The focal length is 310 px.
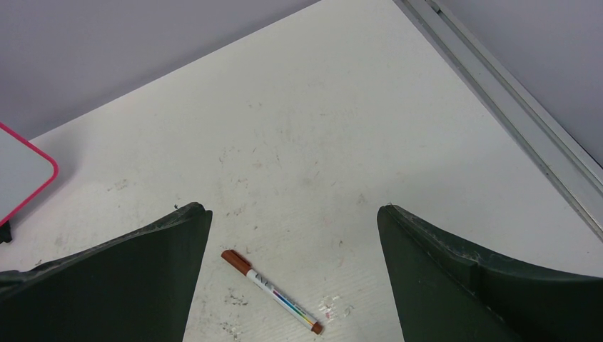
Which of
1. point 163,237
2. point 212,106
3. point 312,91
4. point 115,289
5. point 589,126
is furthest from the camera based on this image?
point 212,106

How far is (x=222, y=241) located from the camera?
0.383 metres

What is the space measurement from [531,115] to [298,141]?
285 millimetres

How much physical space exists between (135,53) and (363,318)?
560 millimetres

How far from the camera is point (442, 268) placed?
8.4 cm

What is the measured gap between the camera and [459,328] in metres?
0.076

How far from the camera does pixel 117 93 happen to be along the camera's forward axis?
602 mm

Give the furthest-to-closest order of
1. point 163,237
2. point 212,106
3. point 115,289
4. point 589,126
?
point 212,106 > point 589,126 > point 163,237 > point 115,289

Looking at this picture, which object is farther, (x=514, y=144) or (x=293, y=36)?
(x=293, y=36)

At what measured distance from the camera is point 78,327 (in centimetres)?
6.0

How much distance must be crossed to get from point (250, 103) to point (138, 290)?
42.5 centimetres

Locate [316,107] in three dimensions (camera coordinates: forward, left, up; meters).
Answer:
(0.442, -0.021, 0.090)

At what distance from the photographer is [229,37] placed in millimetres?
573

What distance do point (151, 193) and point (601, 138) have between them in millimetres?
560

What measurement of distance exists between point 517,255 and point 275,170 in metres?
0.278

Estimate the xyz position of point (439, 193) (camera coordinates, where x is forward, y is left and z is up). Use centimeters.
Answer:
(33.8, -15.0, -2.5)

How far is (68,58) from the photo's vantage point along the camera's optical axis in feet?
1.709

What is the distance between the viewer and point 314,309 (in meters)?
0.317

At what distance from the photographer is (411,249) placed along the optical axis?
10.7 centimetres

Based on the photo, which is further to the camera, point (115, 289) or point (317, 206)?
point (317, 206)

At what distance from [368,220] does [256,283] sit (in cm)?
14.2

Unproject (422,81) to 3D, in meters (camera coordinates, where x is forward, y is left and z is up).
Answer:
(0.412, -0.161, 0.120)

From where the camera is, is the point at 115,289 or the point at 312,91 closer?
the point at 115,289
